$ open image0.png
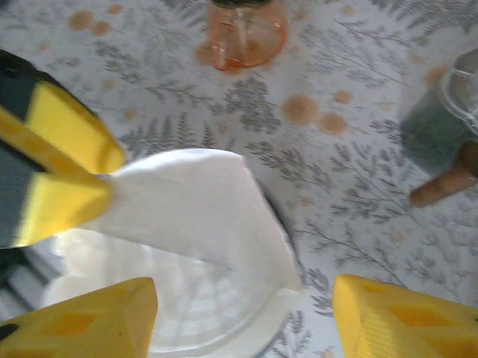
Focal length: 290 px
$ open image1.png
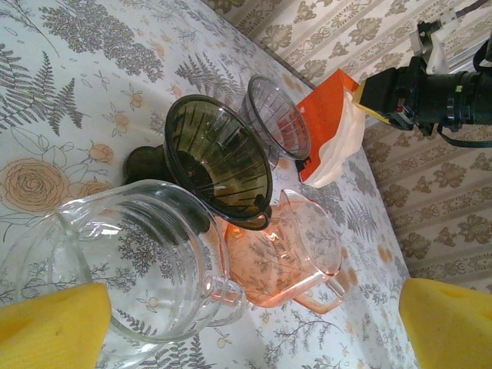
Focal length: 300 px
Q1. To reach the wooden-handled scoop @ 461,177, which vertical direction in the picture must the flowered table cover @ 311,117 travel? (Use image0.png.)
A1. down

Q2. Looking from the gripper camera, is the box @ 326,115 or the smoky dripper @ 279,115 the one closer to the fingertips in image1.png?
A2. the smoky dripper

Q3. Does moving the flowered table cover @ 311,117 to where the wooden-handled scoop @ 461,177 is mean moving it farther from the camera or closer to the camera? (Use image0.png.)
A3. closer

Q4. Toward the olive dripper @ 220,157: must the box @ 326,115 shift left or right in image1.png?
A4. left

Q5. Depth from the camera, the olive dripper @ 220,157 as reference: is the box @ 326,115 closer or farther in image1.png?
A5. farther

